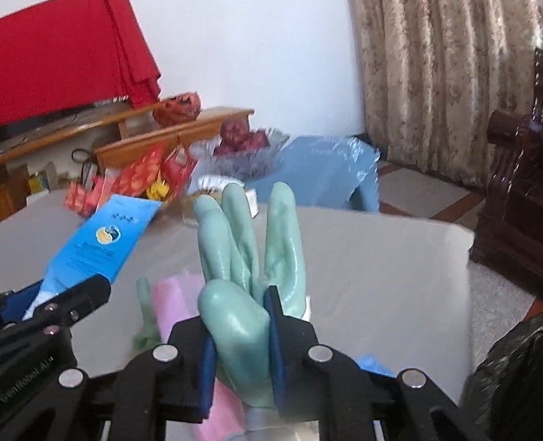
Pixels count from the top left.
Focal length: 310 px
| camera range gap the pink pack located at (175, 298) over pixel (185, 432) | 63 millimetres |
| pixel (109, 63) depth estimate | 1146 millimetres |
